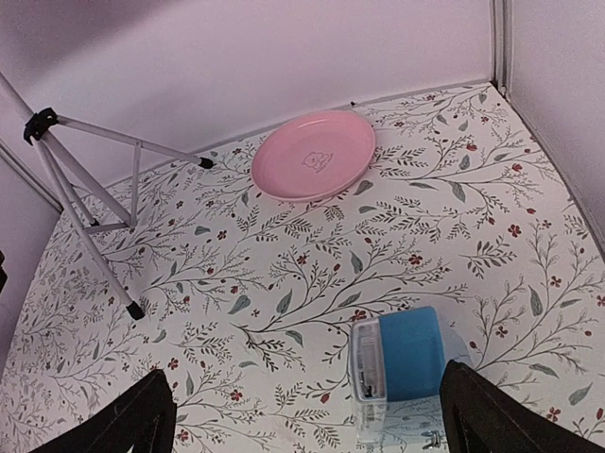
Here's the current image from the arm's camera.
**Estimate the camera's range to pixel (x=525, y=116).**
~0.438 m

**Pixel (x=485, y=88) from pixel (x=157, y=333), distance?**
~0.670 m

**Of pixel (x=72, y=400) and pixel (x=112, y=184), which has the smaller depth?**
pixel (x=72, y=400)

**distance from camera to pixel (x=458, y=160)?**
~0.410 m

**For my depth test, please say which of pixel (x=485, y=88) and pixel (x=157, y=333) is the farther object.**
pixel (x=485, y=88)

**How far away from the viewer does pixel (x=281, y=420) sit?**
~0.289 m

**Find the real distance, not the image one, between pixel (x=458, y=160) and pixel (x=72, y=400).**
~0.700 m

